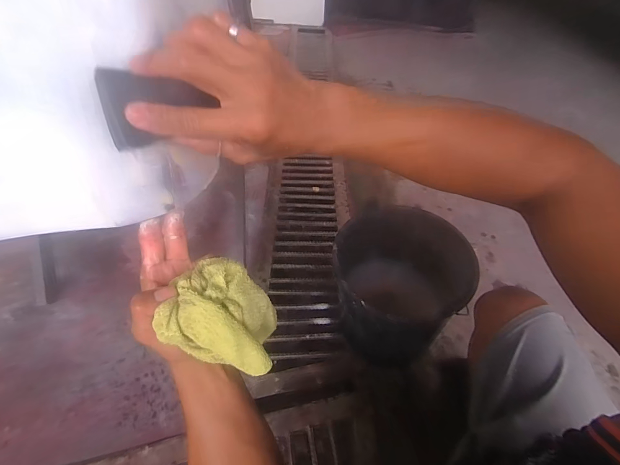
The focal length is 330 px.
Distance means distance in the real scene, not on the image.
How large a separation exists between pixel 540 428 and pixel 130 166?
0.608m

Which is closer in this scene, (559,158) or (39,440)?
(559,158)

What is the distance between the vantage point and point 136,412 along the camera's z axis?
767mm

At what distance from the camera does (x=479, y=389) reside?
529 mm

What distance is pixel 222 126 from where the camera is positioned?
23.3cm

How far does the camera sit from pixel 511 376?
49.0 centimetres

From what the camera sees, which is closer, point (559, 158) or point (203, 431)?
point (559, 158)

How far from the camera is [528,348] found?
485 millimetres

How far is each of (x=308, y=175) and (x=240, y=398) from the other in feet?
3.608

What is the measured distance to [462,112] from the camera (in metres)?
0.277

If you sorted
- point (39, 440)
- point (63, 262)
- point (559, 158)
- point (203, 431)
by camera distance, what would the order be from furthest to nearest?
point (63, 262) → point (39, 440) → point (203, 431) → point (559, 158)

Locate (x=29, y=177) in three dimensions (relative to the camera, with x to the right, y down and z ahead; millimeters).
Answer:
(-224, -44, 269)

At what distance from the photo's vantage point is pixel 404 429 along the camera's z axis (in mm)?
806

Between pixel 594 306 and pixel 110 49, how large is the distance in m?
0.388

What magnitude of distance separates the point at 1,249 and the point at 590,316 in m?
1.344

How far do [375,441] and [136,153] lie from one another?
0.794m

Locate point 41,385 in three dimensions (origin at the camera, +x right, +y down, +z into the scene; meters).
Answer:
(-0.647, 0.370, 0.807)

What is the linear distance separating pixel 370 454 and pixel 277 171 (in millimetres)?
1042

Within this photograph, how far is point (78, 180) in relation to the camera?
0.271 metres

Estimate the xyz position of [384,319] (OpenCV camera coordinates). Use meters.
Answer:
(0.144, 0.169, 0.638)

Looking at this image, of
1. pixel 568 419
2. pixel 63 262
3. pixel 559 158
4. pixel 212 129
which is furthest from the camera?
pixel 63 262

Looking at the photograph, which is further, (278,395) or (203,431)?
(278,395)

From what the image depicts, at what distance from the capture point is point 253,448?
0.344 metres
